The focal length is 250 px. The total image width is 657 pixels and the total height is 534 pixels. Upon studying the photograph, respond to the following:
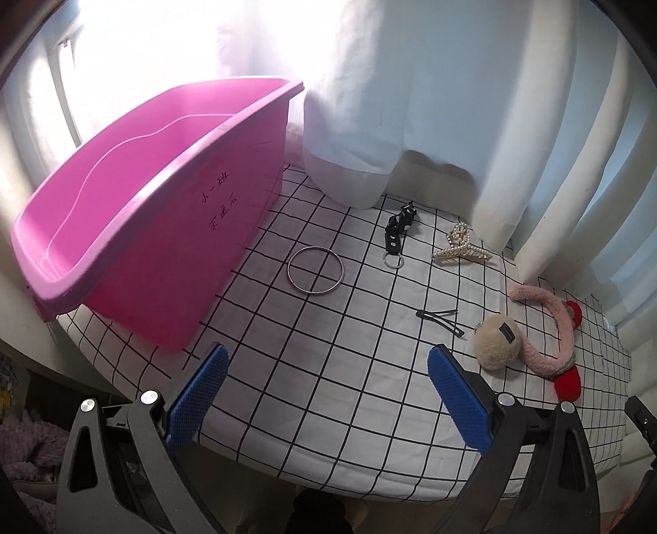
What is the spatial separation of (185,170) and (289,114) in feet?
1.056

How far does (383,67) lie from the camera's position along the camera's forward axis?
20.9 centimetres

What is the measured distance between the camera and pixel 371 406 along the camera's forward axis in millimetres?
237

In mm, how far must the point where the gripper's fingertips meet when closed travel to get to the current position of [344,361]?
146

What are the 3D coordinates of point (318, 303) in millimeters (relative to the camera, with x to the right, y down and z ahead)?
(-12, 34, 298)

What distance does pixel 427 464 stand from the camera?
0.654 feet

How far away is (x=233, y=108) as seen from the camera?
11.94 inches

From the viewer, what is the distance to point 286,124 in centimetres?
28.5

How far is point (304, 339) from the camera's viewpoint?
272 mm

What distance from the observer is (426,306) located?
307 millimetres

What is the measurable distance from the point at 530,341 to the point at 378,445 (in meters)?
0.281

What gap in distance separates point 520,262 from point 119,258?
51.4 cm

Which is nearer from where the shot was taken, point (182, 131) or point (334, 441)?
point (334, 441)

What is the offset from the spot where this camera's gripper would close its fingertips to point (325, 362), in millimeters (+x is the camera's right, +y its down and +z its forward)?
(-4, 60, 129)

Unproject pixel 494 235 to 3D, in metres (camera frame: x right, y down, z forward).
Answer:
(0.274, -0.066, 0.350)

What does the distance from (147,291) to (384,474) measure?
0.277m

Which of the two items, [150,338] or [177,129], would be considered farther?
[177,129]

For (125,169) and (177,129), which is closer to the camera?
(125,169)

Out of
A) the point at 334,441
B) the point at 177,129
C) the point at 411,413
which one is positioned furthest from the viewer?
the point at 177,129

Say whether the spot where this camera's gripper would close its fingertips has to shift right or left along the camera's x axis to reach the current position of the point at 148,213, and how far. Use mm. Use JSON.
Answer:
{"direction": "left", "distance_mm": 105}

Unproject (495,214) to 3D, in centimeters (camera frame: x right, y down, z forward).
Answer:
(26.1, -9.5, 32.5)

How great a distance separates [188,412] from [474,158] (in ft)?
1.467

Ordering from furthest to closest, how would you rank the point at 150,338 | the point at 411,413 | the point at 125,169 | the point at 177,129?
the point at 177,129 → the point at 125,169 → the point at 411,413 → the point at 150,338

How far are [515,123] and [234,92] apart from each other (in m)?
0.394

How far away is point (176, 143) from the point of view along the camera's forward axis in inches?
13.37

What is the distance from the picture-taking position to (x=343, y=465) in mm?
200

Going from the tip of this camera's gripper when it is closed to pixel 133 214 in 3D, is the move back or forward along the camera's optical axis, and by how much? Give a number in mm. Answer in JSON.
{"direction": "back", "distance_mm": 25}
